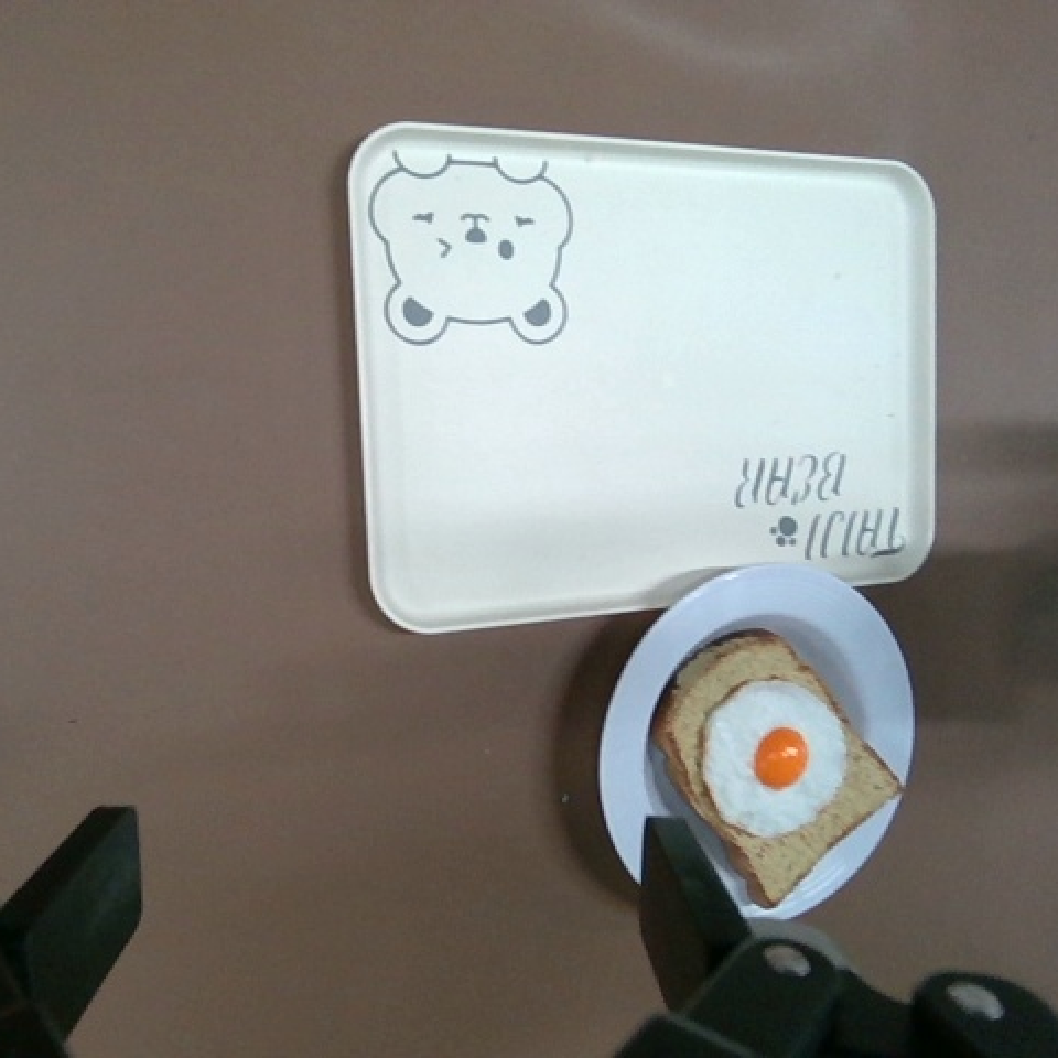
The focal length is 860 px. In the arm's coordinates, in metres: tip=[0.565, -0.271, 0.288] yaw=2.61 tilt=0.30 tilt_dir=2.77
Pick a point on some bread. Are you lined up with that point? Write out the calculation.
Bread: pixel (739, 660)
Going straight down, the gripper lands at: (259, 640)
Offset right in the image ≈ 0.272 m
Offset up in the image ≈ -0.026 m
Image right, in the arm's axes = (cos(yaw), sin(yaw)) = (cos(2.61), sin(2.61)) = (-0.862, 0.507)
Image up, in the arm's axes = (-sin(yaw), cos(yaw)) = (-0.507, -0.862)
Move = offset right * image right + offset up * image up = 0.272 * (-0.862, 0.507) + (-0.026) * (-0.507, -0.862) = (-0.221, 0.160) m
Target = tip + move = (0.565, -0.271) + (-0.221, 0.160) = (0.344, -0.111) m
Length of the move = sqrt((-0.221)^2 + 0.160^2) = 0.273 m
Lined up (within 0.02 m)? 0.273 >= 0.02, so no
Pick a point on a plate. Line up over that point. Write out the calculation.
Plate: pixel (832, 627)
Going straight down, the gripper lands at: (259, 640)
Offset right in the image ≈ 0.339 m
Offset up in the image ≈ -0.011 m
Image right, in the arm's axes = (cos(yaw), sin(yaw)) = (cos(2.61), sin(2.61)) = (-0.862, 0.507)
Image up, in the arm's axes = (-sin(yaw), cos(yaw)) = (-0.507, -0.862)
Move = offset right * image right + offset up * image up = 0.339 * (-0.862, 0.507) + (-0.011) * (-0.507, -0.862) = (-0.287, 0.181) m
Target = tip + move = (0.565, -0.271) + (-0.287, 0.181) = (0.278, -0.090) m
Length of the move = sqrt((-0.287)^2 + 0.181^2) = 0.339 m
Lined up to begin with (within 0.02 m)? 0.339 >= 0.02, so no
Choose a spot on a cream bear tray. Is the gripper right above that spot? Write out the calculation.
Cream bear tray: pixel (646, 358)
Going straight down, the gripper lands at: (259, 640)
Offset right in the image ≈ 0.225 m
Offset up in the image ≈ 0.152 m
Image right, in the arm's axes = (cos(yaw), sin(yaw)) = (cos(2.61), sin(2.61)) = (-0.862, 0.507)
Image up, in the arm's axes = (-sin(yaw), cos(yaw)) = (-0.507, -0.862)
Move = offset right * image right + offset up * image up = 0.225 * (-0.862, 0.507) + 0.152 * (-0.507, -0.862) = (-0.271, -0.017) m
Target = tip + move = (0.565, -0.271) + (-0.271, -0.017) = (0.294, -0.288) m
Length of the move = sqrt((-0.271)^2 + (-0.017)^2) = 0.272 m
Lined up (within 0.02 m)? 0.272 >= 0.02, so no
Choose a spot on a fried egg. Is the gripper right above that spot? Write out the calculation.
Fried egg: pixel (774, 739)
Going straight down, the gripper lands at: (259, 640)
Offset right in the image ≈ 0.285 m
Offset up in the image ≈ -0.070 m
Image right, in the arm's axes = (cos(yaw), sin(yaw)) = (cos(2.61), sin(2.61)) = (-0.862, 0.507)
Image up, in the arm's axes = (-sin(yaw), cos(yaw)) = (-0.507, -0.862)
Move = offset right * image right + offset up * image up = 0.285 * (-0.862, 0.507) + (-0.070) * (-0.507, -0.862) = (-0.210, 0.205) m
Target = tip + move = (0.565, -0.271) + (-0.210, 0.205) = (0.355, -0.066) m
Length of the move = sqrt((-0.210)^2 + 0.205^2) = 0.293 m
Lined up (within 0.02 m)? 0.293 >= 0.02, so no
